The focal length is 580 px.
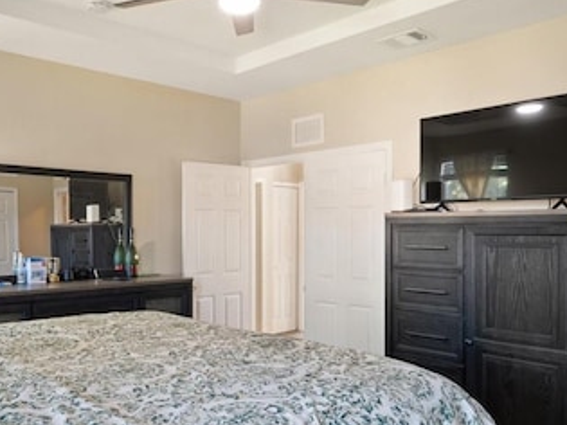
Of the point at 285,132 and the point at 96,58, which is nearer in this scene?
the point at 96,58

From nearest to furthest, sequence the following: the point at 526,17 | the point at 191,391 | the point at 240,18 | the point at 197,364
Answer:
the point at 191,391 → the point at 197,364 → the point at 240,18 → the point at 526,17

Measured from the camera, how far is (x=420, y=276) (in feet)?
11.7

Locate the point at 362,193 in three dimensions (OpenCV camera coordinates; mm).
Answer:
(606, -127, 4648)

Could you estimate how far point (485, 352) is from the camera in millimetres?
3253

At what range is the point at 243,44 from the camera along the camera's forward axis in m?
4.47

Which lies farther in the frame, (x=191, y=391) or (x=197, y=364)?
(x=197, y=364)

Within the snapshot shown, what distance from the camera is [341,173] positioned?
481 cm

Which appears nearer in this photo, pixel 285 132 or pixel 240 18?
pixel 240 18

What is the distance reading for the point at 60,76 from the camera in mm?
4376

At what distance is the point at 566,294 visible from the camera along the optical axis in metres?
2.98

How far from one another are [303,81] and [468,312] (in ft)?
8.35

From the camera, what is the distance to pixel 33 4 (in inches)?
142

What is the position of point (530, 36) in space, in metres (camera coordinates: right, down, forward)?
(1.48, -1.04, 3.81)

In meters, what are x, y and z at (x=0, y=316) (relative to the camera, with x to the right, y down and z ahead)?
(-1.79, 0.65, 3.47)

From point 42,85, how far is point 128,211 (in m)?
1.14

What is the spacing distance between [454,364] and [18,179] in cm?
319

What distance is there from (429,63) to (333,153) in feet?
3.22

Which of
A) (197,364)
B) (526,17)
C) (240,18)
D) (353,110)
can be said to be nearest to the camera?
(197,364)

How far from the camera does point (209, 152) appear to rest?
5.38 metres

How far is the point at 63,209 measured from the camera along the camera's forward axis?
4.33 metres

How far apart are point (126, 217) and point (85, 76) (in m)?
1.12

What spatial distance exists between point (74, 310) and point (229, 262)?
1.78m
